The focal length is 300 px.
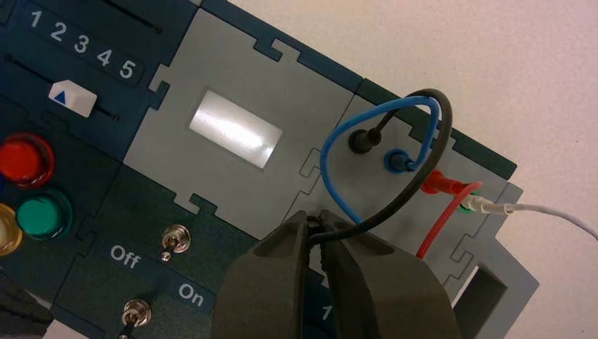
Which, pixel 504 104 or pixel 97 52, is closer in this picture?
pixel 97 52

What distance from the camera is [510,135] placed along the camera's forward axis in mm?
250

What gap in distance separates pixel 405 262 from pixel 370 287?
17 mm

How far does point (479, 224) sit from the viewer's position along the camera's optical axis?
0.555 ft

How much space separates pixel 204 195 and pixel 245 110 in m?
0.055

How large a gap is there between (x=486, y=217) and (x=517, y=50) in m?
0.164

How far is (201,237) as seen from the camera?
0.177 meters

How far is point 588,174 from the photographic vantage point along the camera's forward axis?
25.0cm

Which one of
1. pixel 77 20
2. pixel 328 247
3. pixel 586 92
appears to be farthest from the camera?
pixel 586 92

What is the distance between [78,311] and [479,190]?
0.823 feet

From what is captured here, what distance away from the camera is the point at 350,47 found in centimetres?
25.0

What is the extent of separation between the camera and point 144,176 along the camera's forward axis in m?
0.176

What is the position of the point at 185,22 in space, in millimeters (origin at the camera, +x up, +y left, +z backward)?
(81, 63, -167)

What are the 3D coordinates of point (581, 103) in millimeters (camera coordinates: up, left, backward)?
(53, -234, -246)

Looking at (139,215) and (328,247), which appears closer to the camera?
(328,247)

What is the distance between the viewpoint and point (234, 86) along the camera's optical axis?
0.169m

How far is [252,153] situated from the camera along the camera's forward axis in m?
0.172
